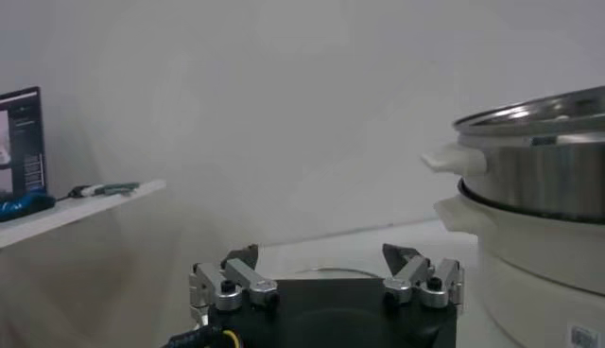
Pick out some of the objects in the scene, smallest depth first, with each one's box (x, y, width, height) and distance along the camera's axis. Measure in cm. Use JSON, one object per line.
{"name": "white electric steamer pot", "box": [423, 87, 182, 261], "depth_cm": 23.0}
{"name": "blue object", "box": [0, 190, 56, 32], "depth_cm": 46.9}
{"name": "computer monitor", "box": [0, 87, 46, 114], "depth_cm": 66.1}

